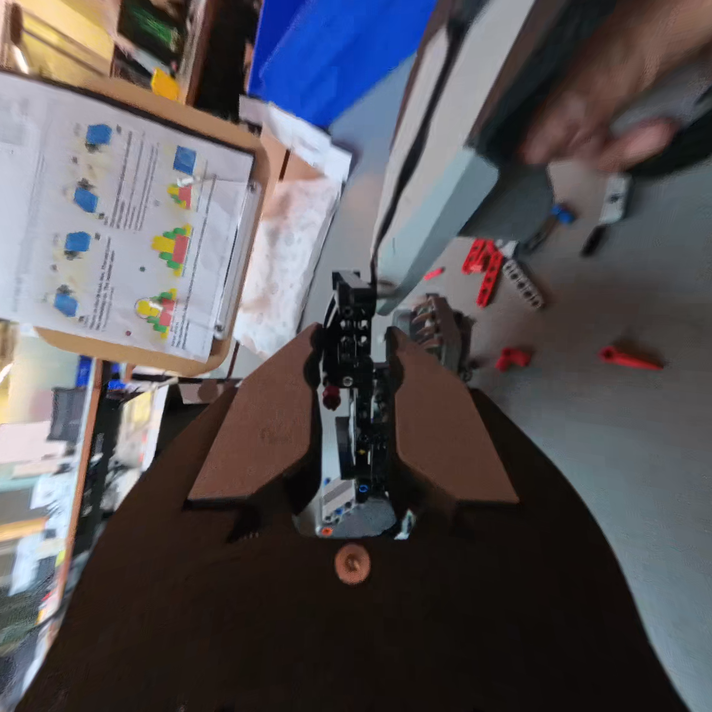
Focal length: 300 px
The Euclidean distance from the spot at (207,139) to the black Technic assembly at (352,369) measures 43.0 cm.
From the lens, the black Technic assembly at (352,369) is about 12.7 cm away.
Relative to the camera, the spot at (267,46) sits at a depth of 37.5 cm.
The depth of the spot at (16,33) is 372.5 cm.
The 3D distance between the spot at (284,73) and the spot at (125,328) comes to 36.2 cm.
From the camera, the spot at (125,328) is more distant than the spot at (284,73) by 5.6 cm.
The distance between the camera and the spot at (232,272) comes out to 39.1 cm.
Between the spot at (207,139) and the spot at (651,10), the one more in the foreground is the spot at (651,10).
